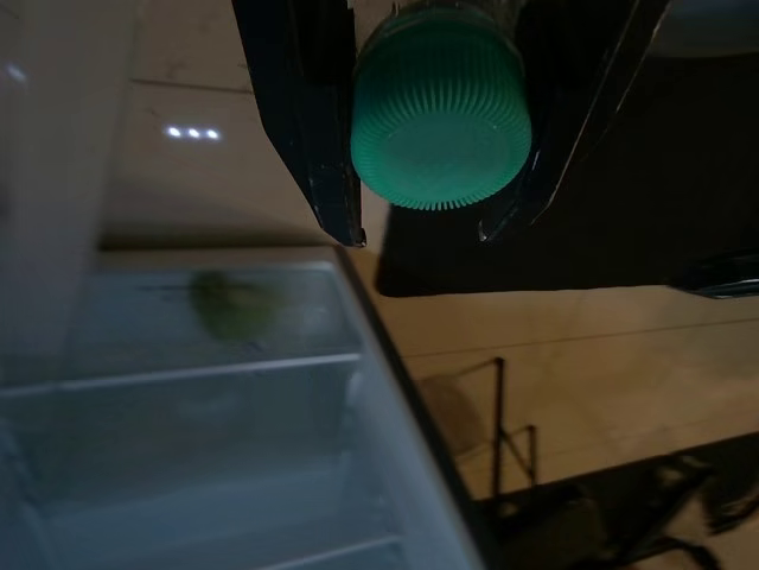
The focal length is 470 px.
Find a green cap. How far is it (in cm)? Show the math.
Position in the image: (441, 130)
Edge pixels: (352, 106), (527, 106)
Apparent size = 527 - 352 = 175 px
True size ~ 2.7 cm
Distance from the camera = focal length * true size / apparent size = 470 * 2.7 / 175 = 7.3 cm
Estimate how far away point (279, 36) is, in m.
0.062
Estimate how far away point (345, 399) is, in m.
0.757
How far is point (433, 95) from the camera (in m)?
0.067
